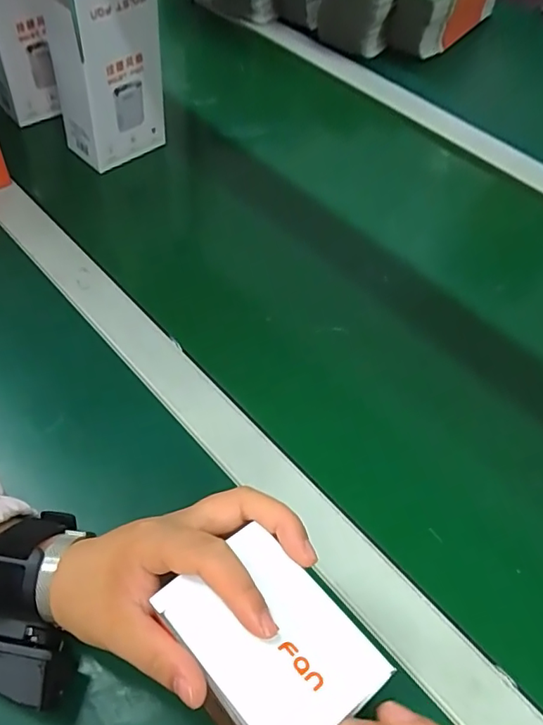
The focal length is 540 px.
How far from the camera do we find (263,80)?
736mm

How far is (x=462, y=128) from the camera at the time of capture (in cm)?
69.8

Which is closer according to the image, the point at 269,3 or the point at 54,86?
the point at 54,86

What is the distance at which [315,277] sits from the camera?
1.950 feet

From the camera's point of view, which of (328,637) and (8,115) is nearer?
(328,637)

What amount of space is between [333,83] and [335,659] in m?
0.700

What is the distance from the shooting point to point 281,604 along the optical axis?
0.213 metres

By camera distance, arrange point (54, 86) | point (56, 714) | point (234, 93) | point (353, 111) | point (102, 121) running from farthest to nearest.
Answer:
point (353, 111) → point (234, 93) → point (54, 86) → point (102, 121) → point (56, 714)

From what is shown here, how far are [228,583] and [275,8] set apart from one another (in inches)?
32.15

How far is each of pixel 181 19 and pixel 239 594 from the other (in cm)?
92.2

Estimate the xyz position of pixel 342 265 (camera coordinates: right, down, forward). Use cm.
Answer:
(6.4, -8.6, 57.1)

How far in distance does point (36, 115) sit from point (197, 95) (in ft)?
0.652

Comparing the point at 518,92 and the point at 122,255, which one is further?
the point at 518,92

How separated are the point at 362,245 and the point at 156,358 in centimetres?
23.7

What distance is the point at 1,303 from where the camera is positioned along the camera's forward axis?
46.0cm

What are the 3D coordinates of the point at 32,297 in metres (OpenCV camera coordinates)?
(-0.210, -0.052, 0.461)

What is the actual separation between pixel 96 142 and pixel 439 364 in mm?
399

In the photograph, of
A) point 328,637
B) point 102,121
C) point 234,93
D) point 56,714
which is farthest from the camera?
point 234,93

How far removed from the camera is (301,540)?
227 millimetres

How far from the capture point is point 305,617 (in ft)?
0.689

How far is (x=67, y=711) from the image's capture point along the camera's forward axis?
258mm

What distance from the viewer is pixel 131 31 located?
1.745ft

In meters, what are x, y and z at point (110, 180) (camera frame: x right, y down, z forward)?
(-0.177, -0.184, 0.602)
